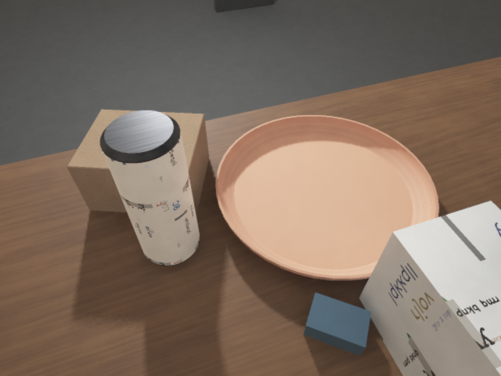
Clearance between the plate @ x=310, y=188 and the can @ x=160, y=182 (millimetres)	25
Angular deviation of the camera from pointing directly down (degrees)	42
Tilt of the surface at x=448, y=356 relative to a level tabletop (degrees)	90
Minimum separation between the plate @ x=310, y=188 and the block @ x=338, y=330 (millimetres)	12
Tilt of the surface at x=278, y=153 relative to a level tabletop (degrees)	0
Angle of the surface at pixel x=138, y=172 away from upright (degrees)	0
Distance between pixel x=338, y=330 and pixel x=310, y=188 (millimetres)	155
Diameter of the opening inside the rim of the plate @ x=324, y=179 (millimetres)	215
